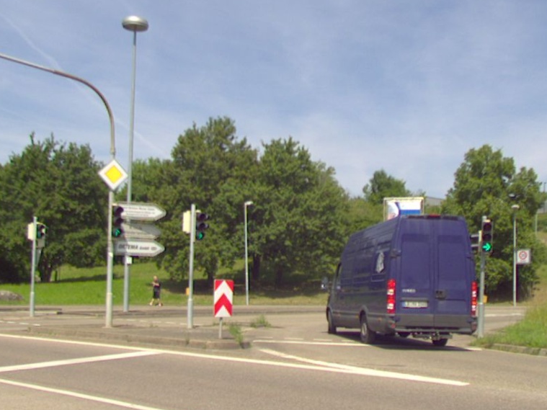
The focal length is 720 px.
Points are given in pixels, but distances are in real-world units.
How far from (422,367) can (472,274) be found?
343cm

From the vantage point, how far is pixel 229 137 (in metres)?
54.4

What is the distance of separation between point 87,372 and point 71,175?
52357mm

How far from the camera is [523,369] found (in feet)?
37.6

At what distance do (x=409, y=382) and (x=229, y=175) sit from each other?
43085 millimetres

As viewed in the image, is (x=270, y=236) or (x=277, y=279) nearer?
(x=270, y=236)

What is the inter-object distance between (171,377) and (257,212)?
130 ft

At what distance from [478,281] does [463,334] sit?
113cm

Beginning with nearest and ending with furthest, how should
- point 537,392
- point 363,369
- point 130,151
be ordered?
point 537,392 < point 363,369 < point 130,151

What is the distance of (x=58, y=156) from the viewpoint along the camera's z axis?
6245 cm

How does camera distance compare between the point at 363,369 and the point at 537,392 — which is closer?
the point at 537,392

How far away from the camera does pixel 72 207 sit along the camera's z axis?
2379 inches

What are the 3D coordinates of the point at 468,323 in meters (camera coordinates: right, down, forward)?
(3.91, 2.33, 14.34)

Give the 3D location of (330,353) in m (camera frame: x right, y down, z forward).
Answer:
(1.13, 2.87, 14.09)

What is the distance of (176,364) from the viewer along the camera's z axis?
11.8 metres

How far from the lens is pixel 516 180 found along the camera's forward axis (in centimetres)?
4963

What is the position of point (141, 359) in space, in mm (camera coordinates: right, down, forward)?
(-2321, 2651, 12506)

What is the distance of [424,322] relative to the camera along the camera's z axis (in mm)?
14200

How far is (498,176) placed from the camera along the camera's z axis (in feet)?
170

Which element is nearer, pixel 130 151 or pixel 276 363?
pixel 276 363

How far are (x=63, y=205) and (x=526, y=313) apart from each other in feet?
146

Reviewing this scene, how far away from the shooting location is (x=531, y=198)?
49479 mm

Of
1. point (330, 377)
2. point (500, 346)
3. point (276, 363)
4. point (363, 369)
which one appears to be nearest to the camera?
point (330, 377)
